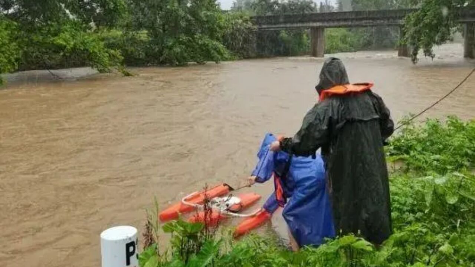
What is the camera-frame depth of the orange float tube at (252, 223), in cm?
498.8
